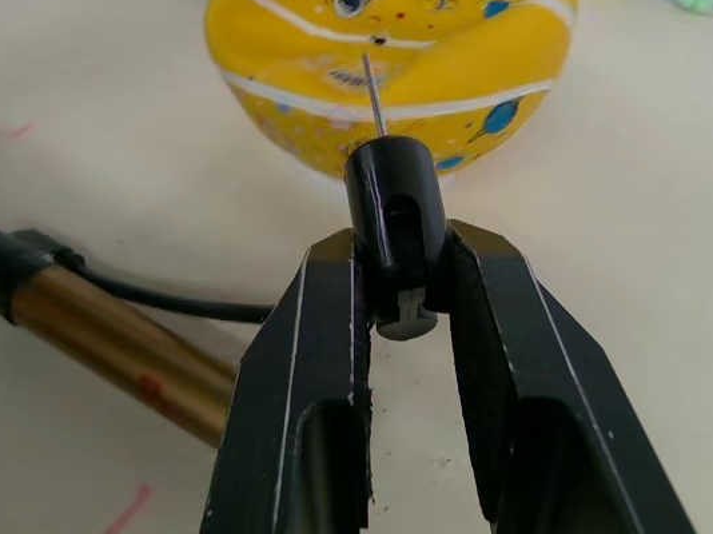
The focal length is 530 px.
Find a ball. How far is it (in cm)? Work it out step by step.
Position in the image: (390, 14)
Edge pixels: (206, 36), (570, 36)
Size in the image = 570 - 206 = 364 px
True size: about 15.9 cm
Depth = focal length * true size / size in the image = 530 * 15.9 / 364 = 23.2 cm
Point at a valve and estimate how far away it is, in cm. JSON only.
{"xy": [377, 42], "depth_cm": 25.0}
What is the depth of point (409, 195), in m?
0.090
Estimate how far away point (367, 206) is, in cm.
9.2
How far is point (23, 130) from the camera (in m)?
0.304
